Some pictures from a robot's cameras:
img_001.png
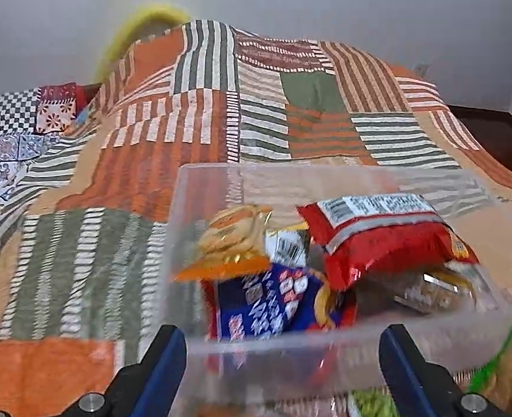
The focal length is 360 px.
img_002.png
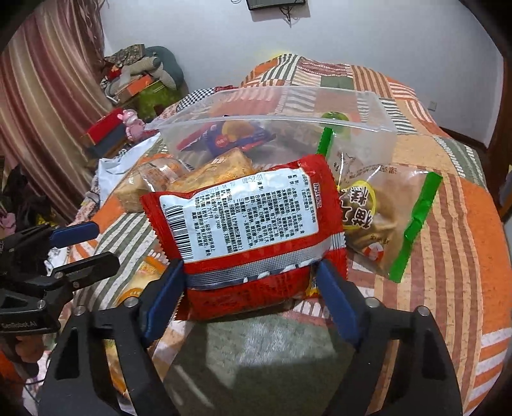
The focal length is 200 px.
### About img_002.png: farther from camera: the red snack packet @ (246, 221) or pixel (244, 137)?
pixel (244, 137)

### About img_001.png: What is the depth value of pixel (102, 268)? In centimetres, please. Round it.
26 cm

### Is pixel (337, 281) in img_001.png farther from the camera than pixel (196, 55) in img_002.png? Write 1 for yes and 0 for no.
0

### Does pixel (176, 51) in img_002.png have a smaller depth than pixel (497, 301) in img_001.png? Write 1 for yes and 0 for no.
0

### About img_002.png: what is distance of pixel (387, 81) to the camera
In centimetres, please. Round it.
41 cm

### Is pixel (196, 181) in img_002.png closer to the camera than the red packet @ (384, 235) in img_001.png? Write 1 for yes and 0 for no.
1

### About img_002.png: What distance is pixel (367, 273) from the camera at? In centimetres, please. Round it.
12 cm

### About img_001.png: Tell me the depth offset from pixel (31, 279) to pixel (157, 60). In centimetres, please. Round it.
36 cm

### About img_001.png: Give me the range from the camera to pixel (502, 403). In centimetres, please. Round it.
16 cm

